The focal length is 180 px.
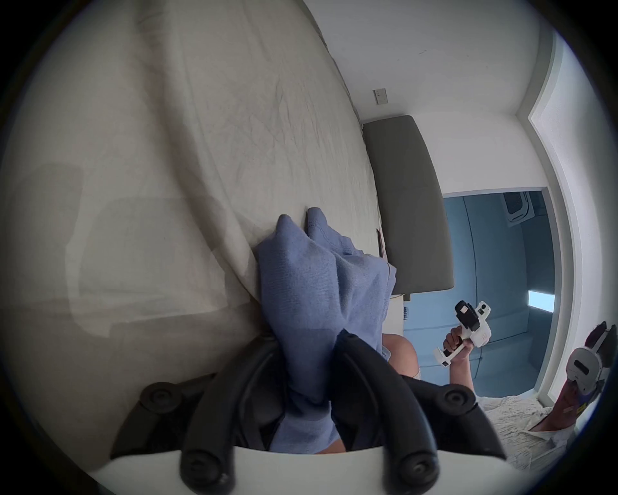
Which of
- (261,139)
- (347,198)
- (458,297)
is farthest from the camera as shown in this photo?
(458,297)

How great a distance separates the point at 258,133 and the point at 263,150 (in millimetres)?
12

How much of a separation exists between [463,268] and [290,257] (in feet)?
18.89

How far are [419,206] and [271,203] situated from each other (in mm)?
1307

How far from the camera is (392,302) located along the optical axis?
1.15m

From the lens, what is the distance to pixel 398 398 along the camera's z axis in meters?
0.04

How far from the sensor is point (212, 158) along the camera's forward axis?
0.07m

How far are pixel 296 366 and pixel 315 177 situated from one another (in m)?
0.17

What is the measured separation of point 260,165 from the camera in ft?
0.34

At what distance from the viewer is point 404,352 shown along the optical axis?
1.379ft

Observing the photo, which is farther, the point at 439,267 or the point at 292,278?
the point at 439,267

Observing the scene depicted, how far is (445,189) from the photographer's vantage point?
1.09 m

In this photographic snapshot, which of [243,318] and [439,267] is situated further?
[439,267]

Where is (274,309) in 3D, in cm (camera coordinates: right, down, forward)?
(-1.6, 2.9, 8.1)

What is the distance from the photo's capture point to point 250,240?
0.309 feet

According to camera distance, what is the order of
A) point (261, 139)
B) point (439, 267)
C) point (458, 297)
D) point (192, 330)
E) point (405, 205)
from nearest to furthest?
point (192, 330) → point (261, 139) → point (439, 267) → point (405, 205) → point (458, 297)

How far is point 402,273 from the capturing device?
44.47 inches

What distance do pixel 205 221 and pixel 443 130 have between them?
1.89 meters

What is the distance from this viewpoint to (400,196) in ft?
3.89

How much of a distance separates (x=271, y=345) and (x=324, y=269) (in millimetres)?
47

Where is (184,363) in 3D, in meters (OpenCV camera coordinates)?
(-0.048, 0.044, 0.050)

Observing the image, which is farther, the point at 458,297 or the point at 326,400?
the point at 458,297

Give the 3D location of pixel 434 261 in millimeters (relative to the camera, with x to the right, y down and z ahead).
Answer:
(834, 92, 1034)
